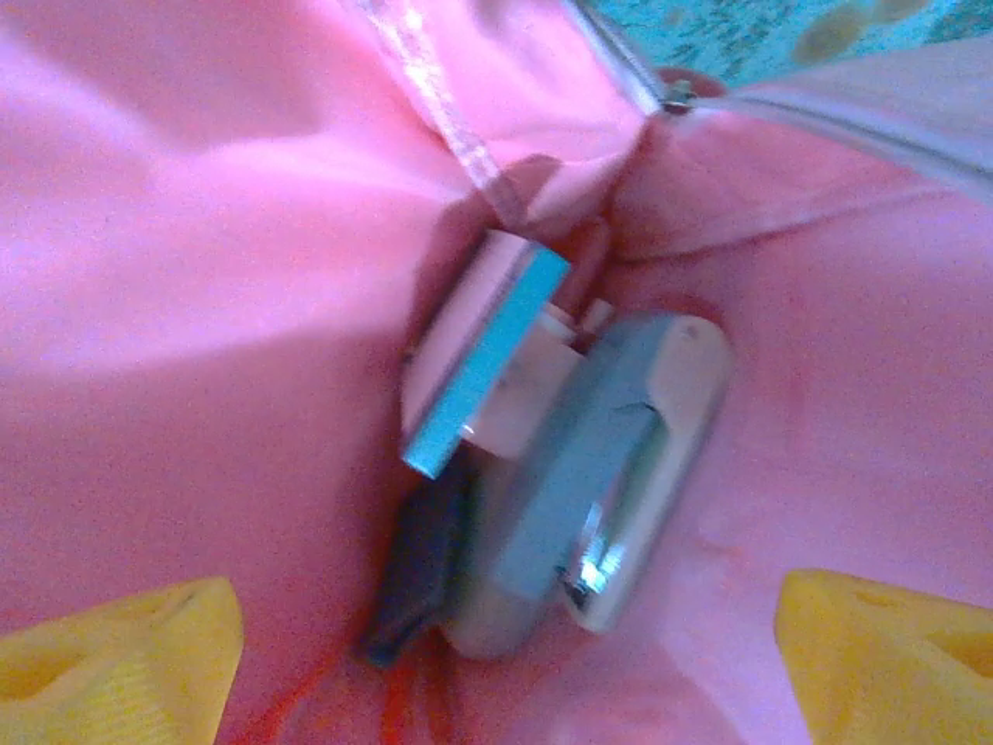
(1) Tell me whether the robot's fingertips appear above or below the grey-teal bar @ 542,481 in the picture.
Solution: In the picture, the robot's fingertips are below the grey-teal bar @ 542,481.
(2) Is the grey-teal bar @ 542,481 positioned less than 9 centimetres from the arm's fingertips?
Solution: nope
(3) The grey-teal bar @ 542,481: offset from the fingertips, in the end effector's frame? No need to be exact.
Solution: Right by 1 centimetre / down by 5 centimetres / forward by 11 centimetres.
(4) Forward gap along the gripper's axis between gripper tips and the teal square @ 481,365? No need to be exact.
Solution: Roughly 9 centimetres.
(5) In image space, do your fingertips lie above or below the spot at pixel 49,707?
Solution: In the picture, the fingertips are above the spot at pixel 49,707.
